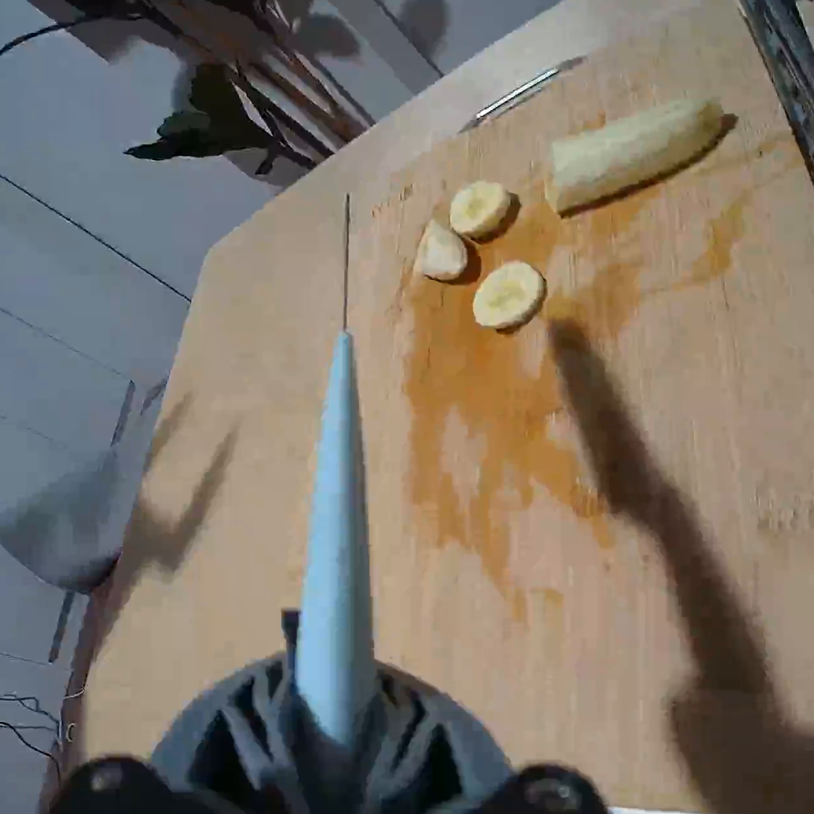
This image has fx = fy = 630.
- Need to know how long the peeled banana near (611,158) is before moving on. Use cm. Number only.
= 7.6
